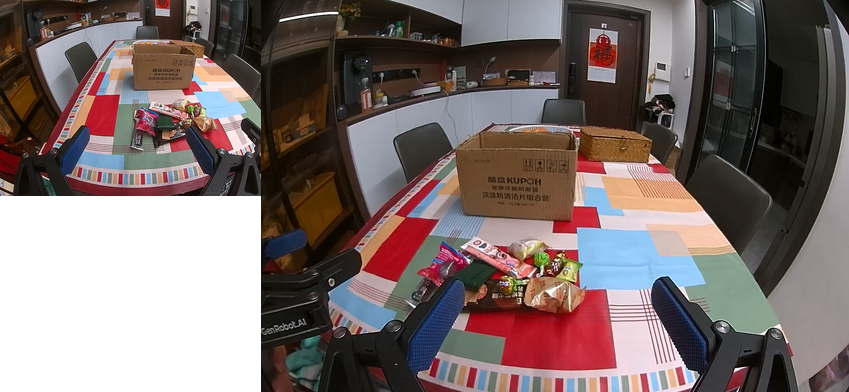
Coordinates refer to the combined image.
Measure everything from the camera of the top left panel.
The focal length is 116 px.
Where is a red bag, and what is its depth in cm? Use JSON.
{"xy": [146, 122], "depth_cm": 28.9}
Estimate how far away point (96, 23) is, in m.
1.878
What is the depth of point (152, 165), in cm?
22.6
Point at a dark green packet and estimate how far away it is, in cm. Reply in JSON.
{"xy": [164, 122], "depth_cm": 29.8}
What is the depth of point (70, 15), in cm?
148.9
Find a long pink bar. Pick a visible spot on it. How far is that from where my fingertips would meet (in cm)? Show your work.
Where the fingertips would meet: pixel (137, 123), depth ≈ 13.1 cm
Long pink bar: pixel (169, 110), depth ≈ 34.3 cm
Ahead = object depth - fingertip depth = 34.3 - 13.1 = 21.2 cm
Right of the fingertips ≈ 9.7 cm
Down from the fingertips ≈ 1.8 cm
Straight-line distance = √(ahead² + right² + down²) = √(21.2² + 9.7² + 1.8²) = 23.4 cm
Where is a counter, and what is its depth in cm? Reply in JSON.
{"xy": [86, 29], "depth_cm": 146.5}
